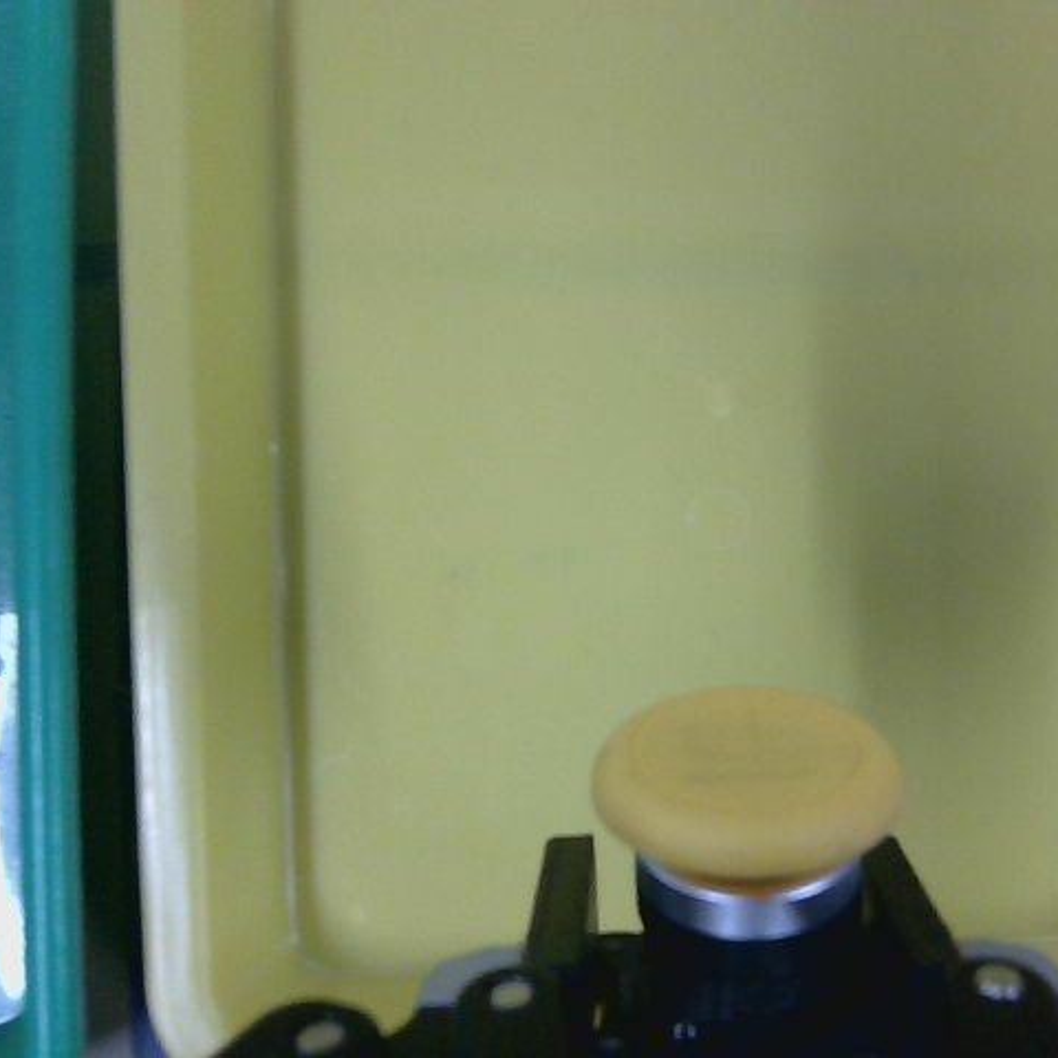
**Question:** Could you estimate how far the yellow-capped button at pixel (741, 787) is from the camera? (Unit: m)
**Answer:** about 0.135 metres

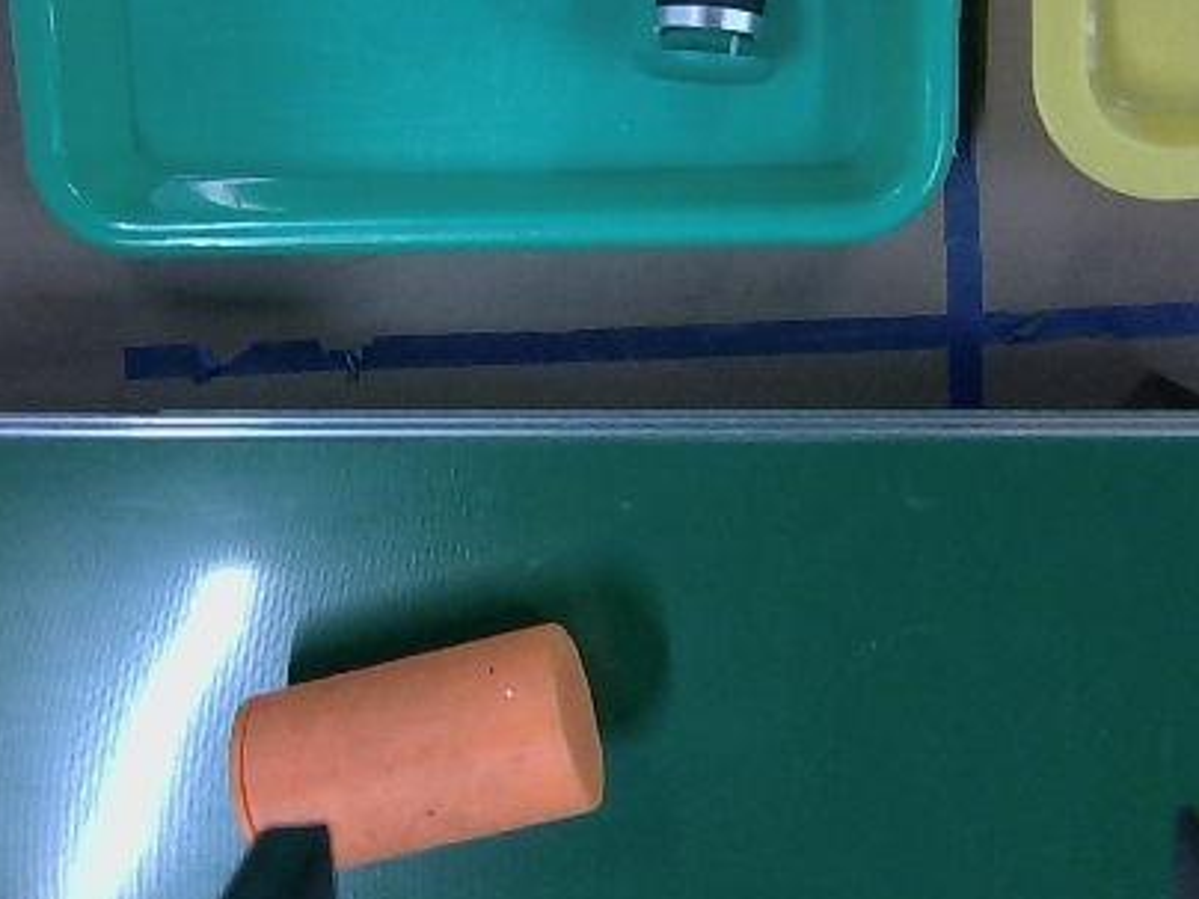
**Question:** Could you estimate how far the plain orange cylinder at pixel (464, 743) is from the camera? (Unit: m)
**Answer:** about 0.322 metres

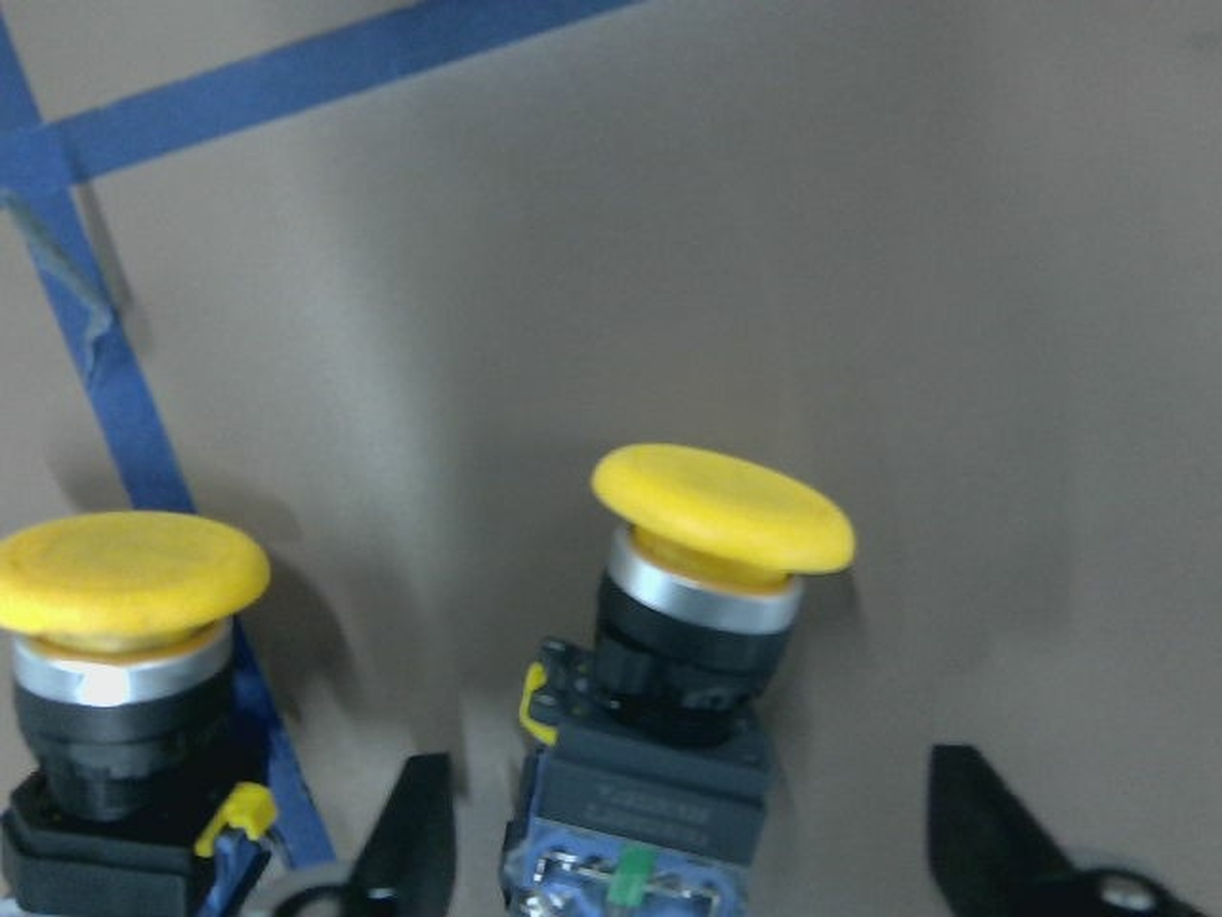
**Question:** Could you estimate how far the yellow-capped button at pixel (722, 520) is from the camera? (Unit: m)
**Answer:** about 0.118 metres

